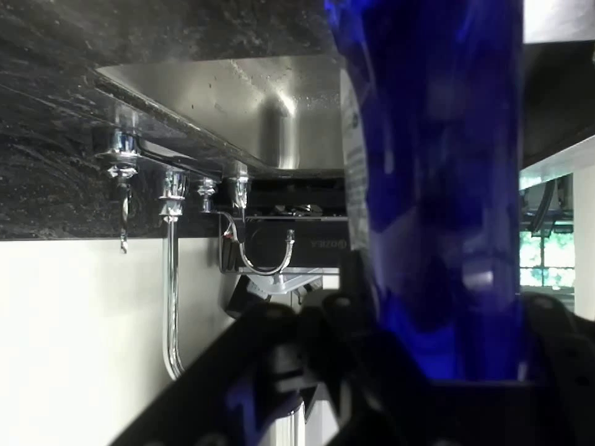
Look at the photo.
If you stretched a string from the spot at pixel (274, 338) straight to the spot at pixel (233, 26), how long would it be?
Around 16.6 cm.
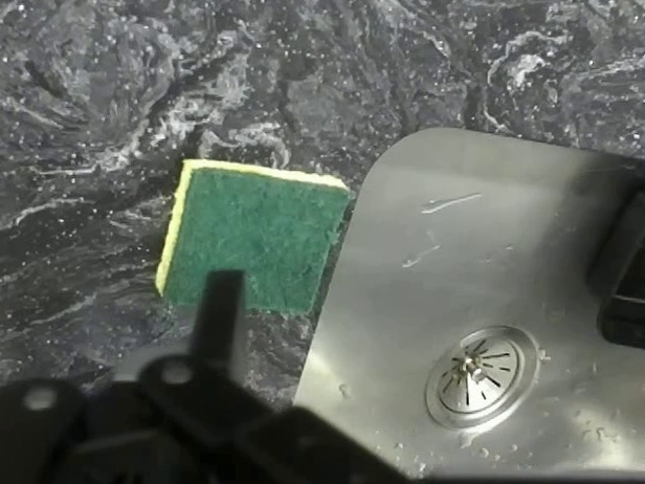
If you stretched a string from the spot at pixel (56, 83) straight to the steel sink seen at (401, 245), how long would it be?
Around 35.1 cm.
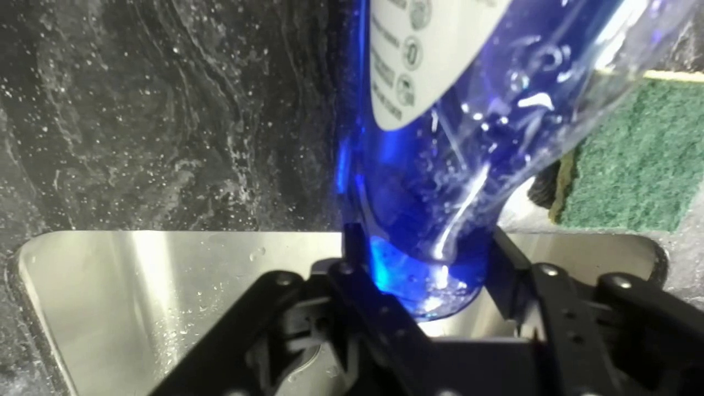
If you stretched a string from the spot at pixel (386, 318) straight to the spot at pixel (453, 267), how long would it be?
Around 6.3 cm.
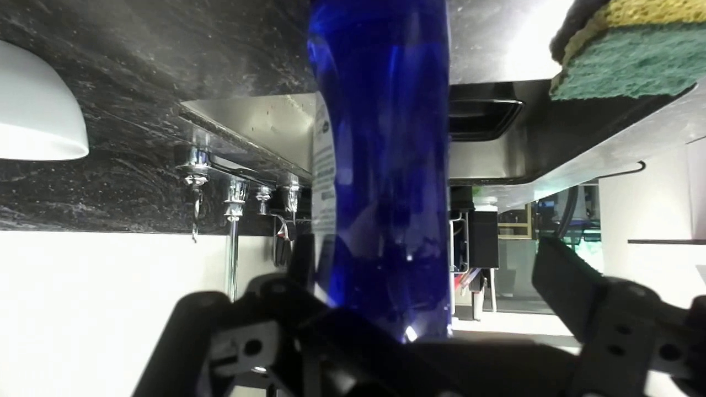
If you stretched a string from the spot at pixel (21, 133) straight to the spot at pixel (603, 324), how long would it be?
Around 28.2 cm.
